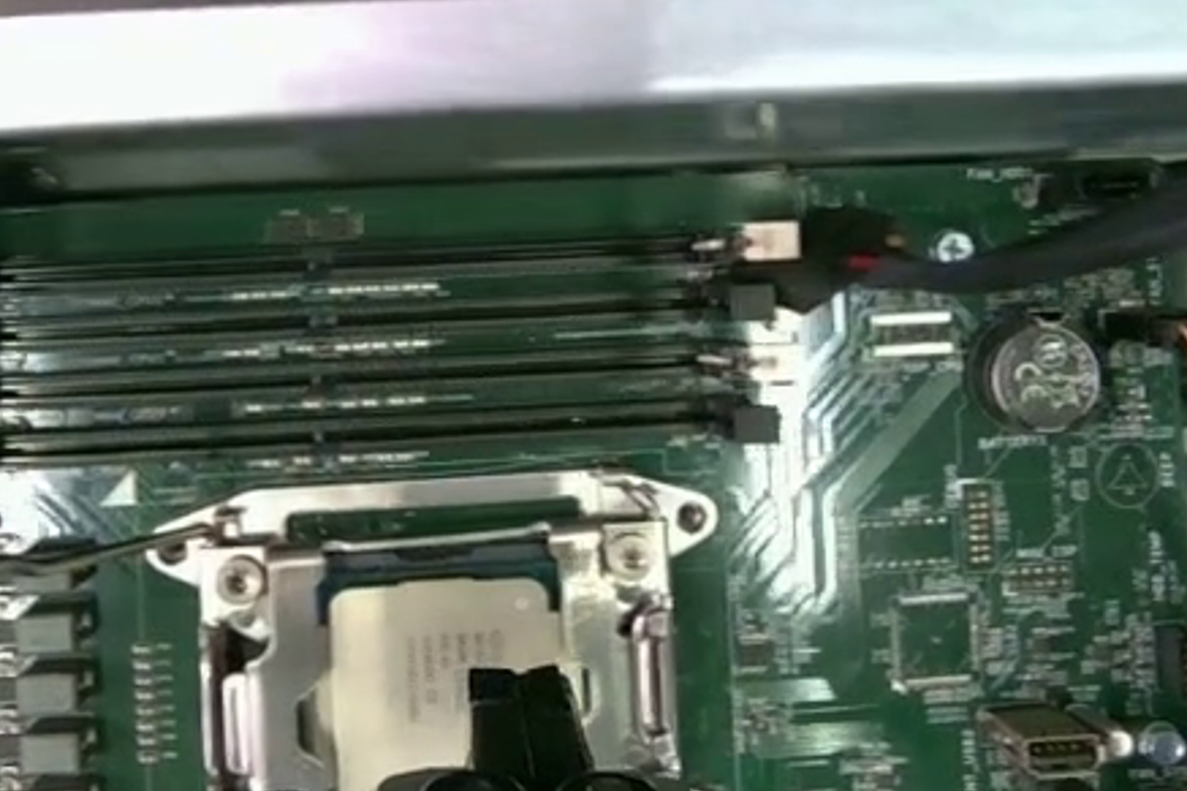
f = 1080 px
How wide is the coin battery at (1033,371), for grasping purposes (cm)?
Best guess: 2.3 centimeters.
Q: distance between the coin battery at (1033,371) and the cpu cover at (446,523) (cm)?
11.0 centimeters or so.
